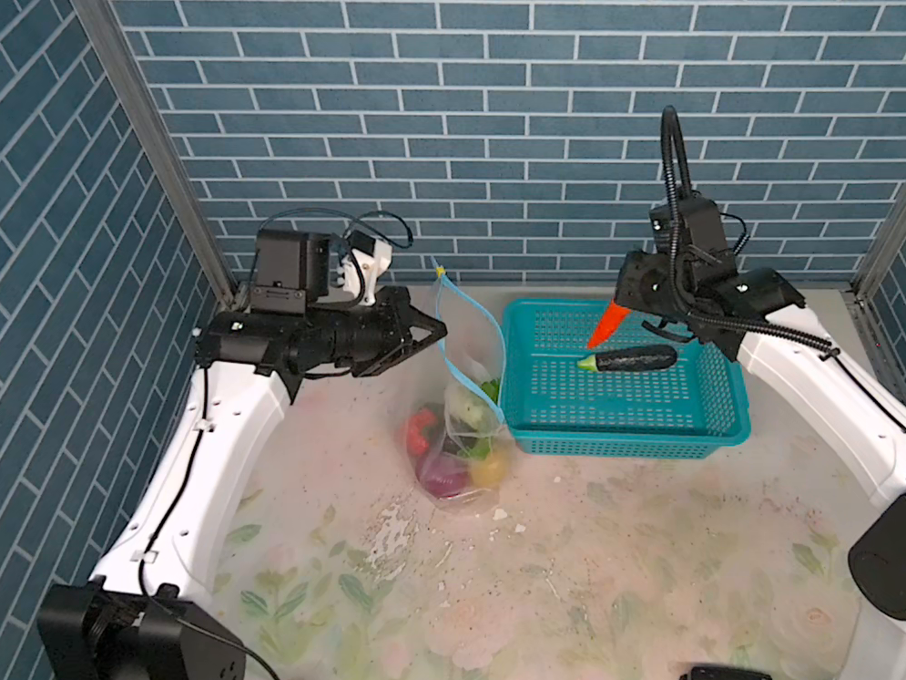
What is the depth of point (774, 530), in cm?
95.1
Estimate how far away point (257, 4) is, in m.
0.88
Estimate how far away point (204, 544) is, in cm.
45.0
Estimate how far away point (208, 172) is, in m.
1.08
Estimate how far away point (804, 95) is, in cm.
98.8
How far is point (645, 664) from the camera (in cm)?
82.5
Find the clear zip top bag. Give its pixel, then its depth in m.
(467, 453), 0.838 m
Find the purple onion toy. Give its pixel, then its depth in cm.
(443, 475), 91.8 cm
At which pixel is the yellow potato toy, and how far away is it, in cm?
(493, 467), 91.2 cm
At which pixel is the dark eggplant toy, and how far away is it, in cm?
(607, 363), 108.4 cm
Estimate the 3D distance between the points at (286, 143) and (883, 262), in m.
1.05
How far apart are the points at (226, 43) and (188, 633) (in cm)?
81.1
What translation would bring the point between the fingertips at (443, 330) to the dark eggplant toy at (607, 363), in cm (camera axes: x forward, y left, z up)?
32.0, -22.8, -4.6
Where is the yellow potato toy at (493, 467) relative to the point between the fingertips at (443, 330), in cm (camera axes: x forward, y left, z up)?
14.8, -5.0, -18.2
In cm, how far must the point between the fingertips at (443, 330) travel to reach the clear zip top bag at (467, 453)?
17.0
